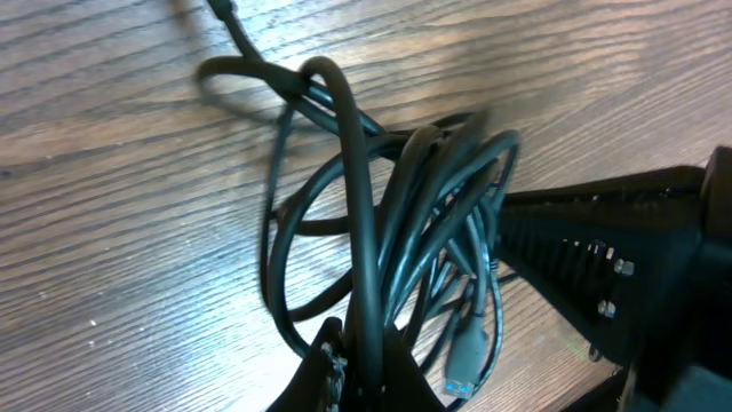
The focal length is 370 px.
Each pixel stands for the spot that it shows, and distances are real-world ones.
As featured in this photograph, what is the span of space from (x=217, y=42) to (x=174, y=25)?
16mm

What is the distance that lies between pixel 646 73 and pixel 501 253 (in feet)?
0.659

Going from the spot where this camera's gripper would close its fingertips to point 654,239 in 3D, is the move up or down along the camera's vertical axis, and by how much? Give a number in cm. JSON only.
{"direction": "up", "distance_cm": 2.3}

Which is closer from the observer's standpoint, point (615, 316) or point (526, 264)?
point (615, 316)

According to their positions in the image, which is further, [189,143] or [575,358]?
[575,358]

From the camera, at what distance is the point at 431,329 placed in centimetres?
25.3

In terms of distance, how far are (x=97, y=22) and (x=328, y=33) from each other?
0.292ft

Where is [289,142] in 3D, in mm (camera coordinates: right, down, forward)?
(-37, -31, 177)

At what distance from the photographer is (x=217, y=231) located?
176 millimetres

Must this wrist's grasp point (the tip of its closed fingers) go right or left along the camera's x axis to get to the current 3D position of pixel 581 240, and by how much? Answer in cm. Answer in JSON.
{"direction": "right", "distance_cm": 8.3}

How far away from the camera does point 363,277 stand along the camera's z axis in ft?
0.244

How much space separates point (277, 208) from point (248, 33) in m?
0.079

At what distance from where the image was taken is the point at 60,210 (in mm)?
148

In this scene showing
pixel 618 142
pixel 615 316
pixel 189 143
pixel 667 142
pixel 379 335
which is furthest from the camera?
pixel 667 142

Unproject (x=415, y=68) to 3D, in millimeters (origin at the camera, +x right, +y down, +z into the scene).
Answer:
(25, -71, 191)

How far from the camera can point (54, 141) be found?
0.462 feet

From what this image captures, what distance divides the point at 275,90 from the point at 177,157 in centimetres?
5.1

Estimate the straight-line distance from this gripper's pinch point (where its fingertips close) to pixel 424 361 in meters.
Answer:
0.182

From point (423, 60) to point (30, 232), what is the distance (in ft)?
0.623

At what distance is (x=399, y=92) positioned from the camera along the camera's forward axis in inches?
7.53

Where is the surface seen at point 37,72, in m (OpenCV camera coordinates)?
(-0.119, -0.048, 0.133)

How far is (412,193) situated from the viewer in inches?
3.85

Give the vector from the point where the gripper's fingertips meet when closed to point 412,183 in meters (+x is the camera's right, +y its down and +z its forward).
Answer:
(0.013, -0.040, 0.003)

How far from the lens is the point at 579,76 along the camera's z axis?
0.778 ft

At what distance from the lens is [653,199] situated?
0.425 ft

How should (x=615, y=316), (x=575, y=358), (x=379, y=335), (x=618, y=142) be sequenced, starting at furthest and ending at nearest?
(x=575, y=358), (x=618, y=142), (x=615, y=316), (x=379, y=335)

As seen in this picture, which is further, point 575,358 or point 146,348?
point 575,358
